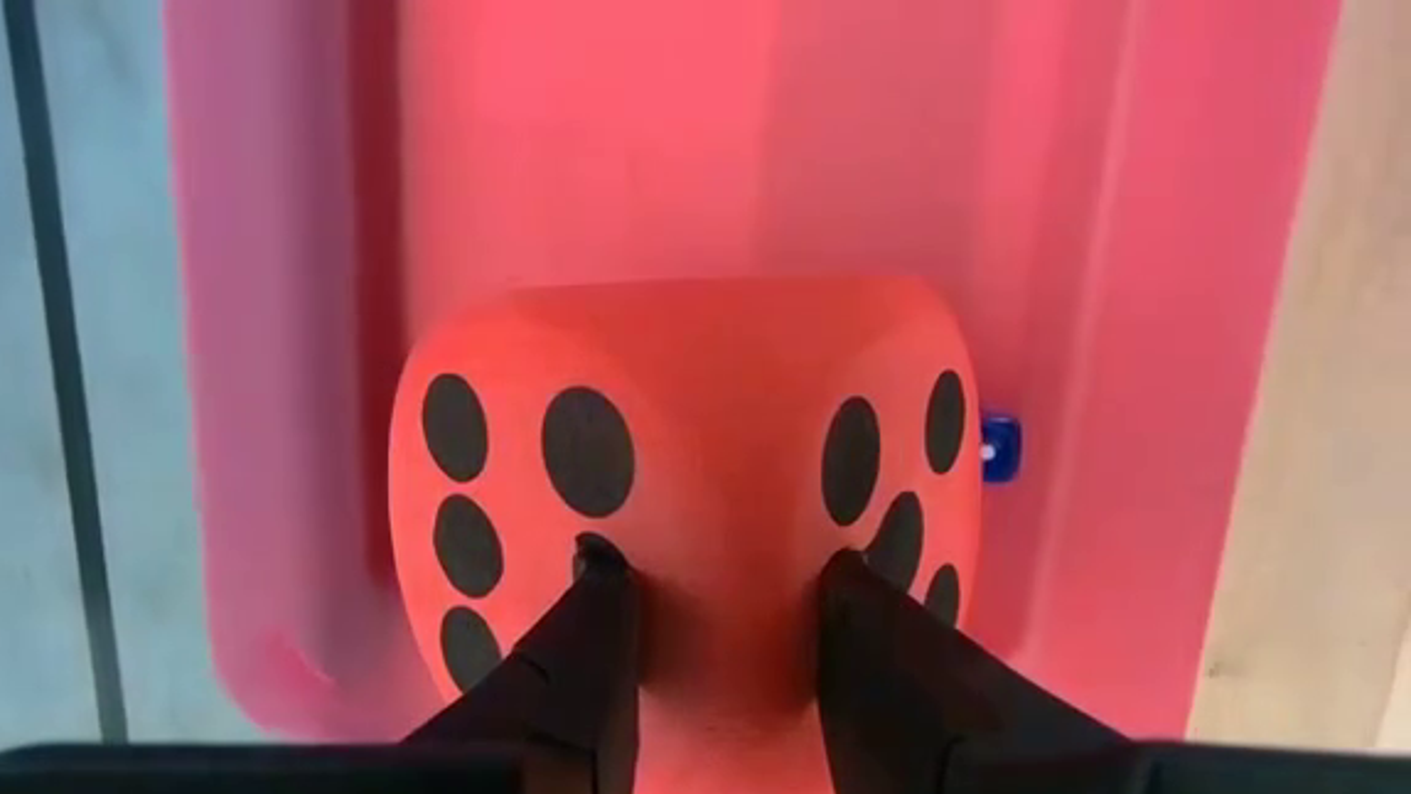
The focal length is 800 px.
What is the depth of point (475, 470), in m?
0.12
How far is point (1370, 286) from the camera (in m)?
0.16
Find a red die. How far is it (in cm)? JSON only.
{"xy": [726, 421], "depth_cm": 10.2}
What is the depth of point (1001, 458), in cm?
18.2
